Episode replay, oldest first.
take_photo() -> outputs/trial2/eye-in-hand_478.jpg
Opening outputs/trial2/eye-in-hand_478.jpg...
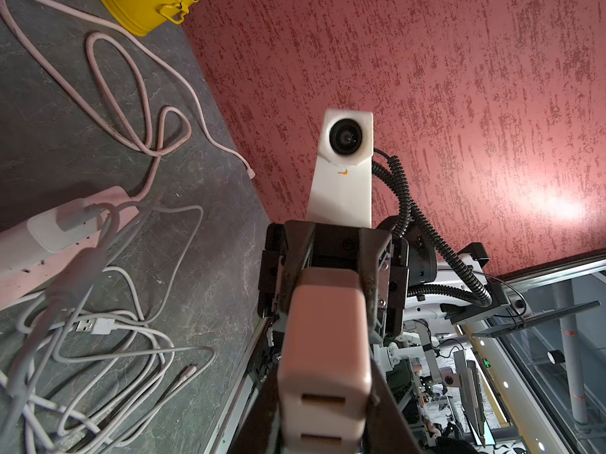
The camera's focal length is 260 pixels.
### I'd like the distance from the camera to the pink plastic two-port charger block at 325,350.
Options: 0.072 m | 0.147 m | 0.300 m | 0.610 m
0.072 m

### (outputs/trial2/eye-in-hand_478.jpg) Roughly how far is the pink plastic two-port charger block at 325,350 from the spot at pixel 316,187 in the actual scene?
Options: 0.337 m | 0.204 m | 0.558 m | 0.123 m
0.123 m

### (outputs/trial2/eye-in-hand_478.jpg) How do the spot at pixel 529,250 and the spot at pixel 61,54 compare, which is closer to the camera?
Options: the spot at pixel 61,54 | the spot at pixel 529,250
the spot at pixel 61,54

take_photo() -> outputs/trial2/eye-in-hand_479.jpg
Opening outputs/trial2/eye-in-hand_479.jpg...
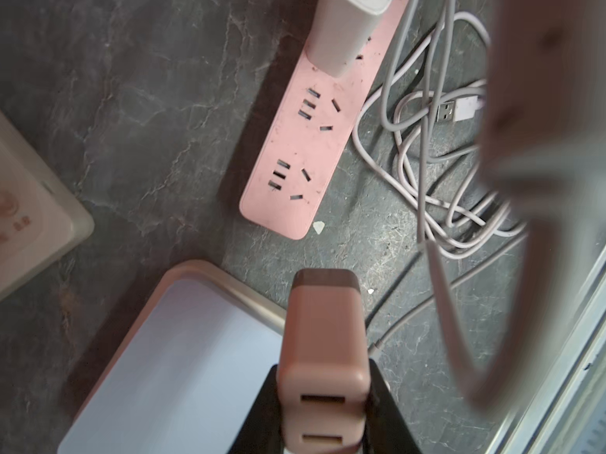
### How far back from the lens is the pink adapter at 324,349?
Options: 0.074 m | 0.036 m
0.074 m

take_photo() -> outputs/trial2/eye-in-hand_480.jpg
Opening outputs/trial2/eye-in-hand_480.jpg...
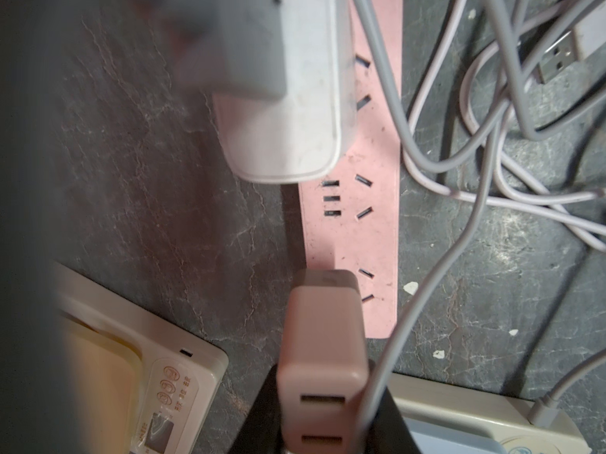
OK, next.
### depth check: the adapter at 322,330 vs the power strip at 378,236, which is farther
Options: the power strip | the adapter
the power strip

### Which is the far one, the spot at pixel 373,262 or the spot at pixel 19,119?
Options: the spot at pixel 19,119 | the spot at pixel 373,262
the spot at pixel 19,119

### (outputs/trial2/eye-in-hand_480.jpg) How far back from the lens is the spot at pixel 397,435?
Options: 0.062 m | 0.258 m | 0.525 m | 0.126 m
0.062 m

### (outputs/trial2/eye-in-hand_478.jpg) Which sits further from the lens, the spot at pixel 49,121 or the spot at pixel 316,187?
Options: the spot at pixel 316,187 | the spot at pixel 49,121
the spot at pixel 49,121

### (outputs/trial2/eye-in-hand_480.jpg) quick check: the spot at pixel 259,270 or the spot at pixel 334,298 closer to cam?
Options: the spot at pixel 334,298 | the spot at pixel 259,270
the spot at pixel 334,298

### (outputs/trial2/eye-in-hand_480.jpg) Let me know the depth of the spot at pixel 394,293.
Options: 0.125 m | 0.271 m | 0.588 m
0.125 m

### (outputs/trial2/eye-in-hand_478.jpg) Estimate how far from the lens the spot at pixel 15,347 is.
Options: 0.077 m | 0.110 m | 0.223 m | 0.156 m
0.223 m

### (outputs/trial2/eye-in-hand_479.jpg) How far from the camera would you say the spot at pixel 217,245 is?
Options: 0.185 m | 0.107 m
0.185 m

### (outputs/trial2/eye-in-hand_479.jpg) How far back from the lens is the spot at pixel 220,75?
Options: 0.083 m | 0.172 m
0.172 m

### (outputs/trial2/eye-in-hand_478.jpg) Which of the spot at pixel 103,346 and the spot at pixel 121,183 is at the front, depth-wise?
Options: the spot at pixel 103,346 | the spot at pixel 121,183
the spot at pixel 103,346

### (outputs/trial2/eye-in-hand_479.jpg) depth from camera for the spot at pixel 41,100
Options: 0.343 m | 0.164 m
0.164 m

